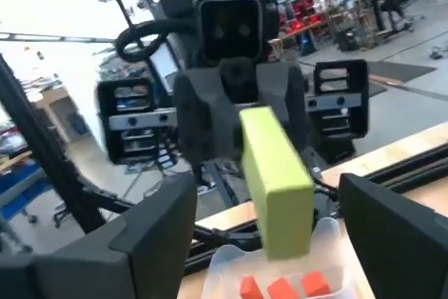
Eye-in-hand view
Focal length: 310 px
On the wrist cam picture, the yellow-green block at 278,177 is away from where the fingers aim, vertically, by 11 mm up.
